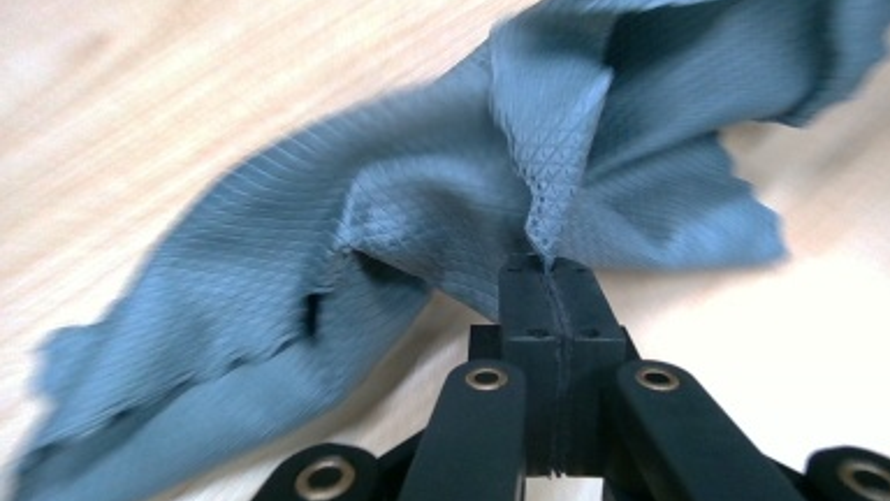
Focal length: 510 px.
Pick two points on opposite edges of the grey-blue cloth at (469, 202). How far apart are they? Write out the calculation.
Physical size ~ 24.3 cm
Edge pixels: (45, 367), (883, 41)
Apparent size = sqrt((883 - 45)**2 + (367 - 41)**2) = 899 px
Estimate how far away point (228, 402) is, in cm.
9.8
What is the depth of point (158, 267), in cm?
9.8
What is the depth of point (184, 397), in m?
0.098
